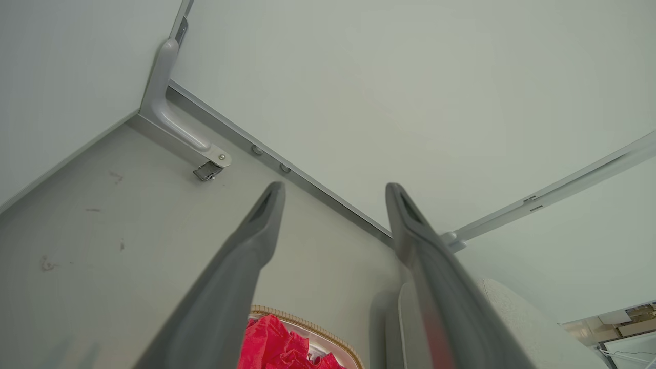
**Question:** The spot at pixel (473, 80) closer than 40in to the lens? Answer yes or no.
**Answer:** Yes

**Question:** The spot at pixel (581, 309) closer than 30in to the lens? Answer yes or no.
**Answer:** No

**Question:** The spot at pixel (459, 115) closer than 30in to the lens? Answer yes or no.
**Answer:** Yes

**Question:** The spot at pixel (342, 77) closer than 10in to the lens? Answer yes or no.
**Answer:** No

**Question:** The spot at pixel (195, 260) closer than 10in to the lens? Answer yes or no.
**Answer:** No

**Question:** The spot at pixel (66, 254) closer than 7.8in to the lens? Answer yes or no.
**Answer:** No

